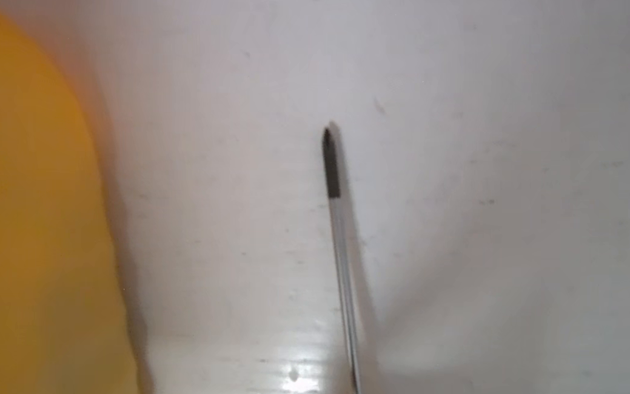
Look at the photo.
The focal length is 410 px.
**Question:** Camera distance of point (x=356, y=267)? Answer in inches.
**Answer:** 3.7 in

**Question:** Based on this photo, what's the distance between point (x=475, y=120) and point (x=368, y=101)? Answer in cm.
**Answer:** 2.2 cm

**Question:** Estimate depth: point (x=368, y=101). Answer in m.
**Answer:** 0.089 m

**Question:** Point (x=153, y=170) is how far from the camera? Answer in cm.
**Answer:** 10.4 cm

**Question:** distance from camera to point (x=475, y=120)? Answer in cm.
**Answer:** 8.3 cm

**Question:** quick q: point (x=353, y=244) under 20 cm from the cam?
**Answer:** yes

